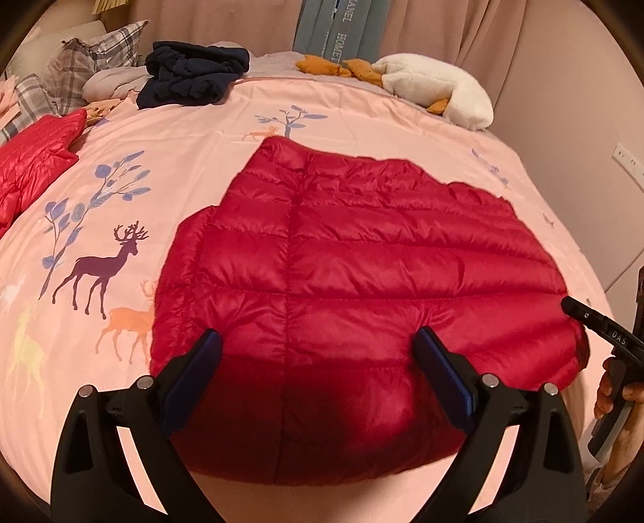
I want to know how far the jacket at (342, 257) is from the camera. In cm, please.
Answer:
About 12.6cm.
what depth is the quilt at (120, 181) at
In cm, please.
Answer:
The quilt at (120, 181) sits about 24.9cm away.
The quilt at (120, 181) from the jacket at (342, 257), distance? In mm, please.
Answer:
I'd say 335mm.
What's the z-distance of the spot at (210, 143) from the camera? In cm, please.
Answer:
33.9cm from the camera.
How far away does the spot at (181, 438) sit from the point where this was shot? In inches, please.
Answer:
Roughly 3.0in.
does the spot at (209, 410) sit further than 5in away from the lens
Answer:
no
